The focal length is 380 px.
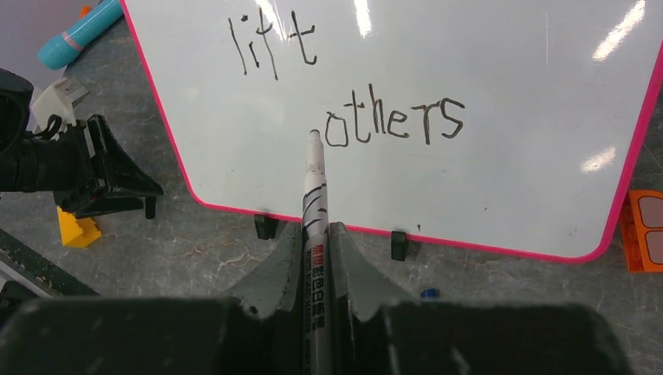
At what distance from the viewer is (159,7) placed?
33.1cm

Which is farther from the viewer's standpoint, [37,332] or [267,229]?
[267,229]

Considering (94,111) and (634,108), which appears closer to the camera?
(634,108)

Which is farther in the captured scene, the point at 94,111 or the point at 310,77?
the point at 94,111

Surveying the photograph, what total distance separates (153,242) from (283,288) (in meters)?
0.47

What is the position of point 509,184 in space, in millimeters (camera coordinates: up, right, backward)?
(2, 137, -291)

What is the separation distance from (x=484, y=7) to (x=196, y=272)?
0.41 metres

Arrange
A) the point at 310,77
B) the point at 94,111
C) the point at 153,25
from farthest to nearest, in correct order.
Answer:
the point at 94,111 → the point at 153,25 → the point at 310,77

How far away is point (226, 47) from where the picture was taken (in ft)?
1.07

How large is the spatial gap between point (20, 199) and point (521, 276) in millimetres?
753

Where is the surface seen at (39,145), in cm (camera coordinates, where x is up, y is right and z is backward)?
(4.5, -31.1, -38.7)

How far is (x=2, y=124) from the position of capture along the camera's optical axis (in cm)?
33.2

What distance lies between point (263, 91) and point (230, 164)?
10.2 centimetres

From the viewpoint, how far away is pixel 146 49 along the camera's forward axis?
1.190ft

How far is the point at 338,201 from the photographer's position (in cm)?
36.8

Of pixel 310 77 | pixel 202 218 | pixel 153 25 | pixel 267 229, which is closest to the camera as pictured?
pixel 310 77

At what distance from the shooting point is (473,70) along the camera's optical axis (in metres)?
0.26

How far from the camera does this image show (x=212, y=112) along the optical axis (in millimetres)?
371

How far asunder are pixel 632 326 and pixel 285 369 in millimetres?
361

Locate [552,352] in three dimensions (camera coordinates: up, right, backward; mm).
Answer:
(-13, 18, -30)

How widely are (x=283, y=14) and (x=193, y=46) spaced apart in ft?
0.33

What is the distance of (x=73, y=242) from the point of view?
1.670 feet

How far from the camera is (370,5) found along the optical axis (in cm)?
26.1
